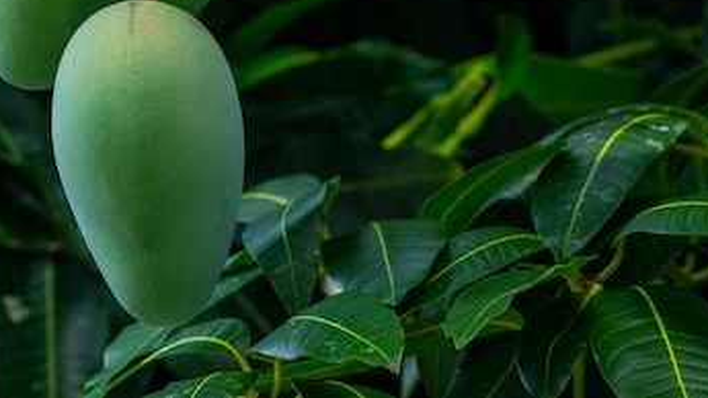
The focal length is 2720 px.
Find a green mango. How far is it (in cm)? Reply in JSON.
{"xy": [150, 152], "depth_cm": 100.2}
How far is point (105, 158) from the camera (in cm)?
100.7
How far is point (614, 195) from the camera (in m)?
1.278
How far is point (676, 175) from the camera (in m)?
1.537
